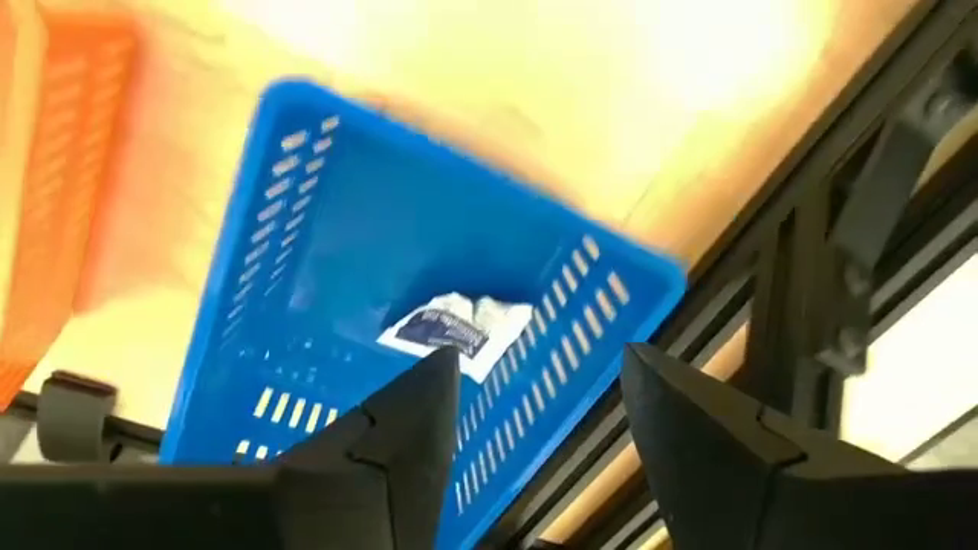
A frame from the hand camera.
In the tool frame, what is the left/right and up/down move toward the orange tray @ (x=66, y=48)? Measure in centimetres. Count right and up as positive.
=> -10.3, 6.5
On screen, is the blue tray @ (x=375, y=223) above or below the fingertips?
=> above
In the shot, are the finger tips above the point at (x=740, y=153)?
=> no
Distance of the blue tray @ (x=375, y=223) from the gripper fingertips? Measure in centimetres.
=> 9.5
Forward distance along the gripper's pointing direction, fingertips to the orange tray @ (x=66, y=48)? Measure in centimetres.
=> 2.3
